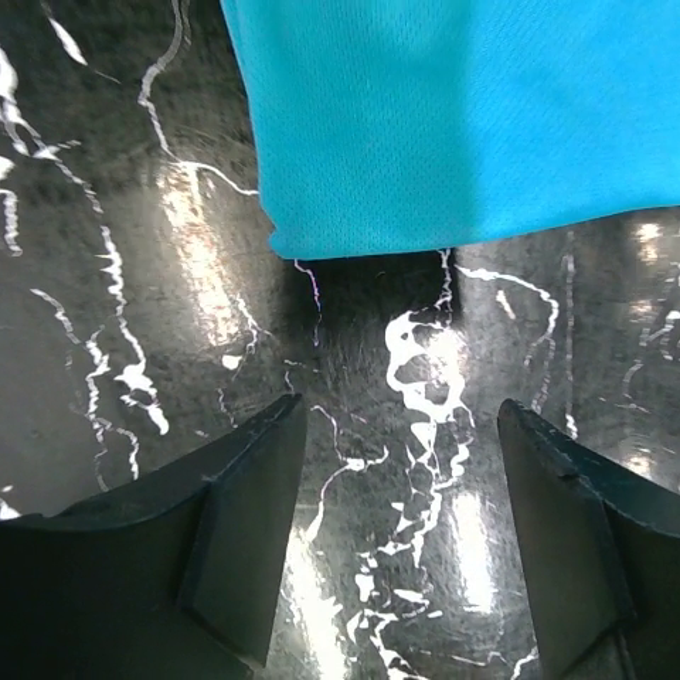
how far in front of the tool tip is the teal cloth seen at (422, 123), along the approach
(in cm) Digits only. 5
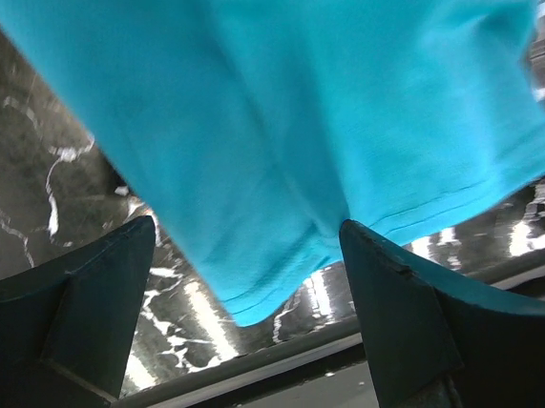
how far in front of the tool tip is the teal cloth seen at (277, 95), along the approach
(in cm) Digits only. 3
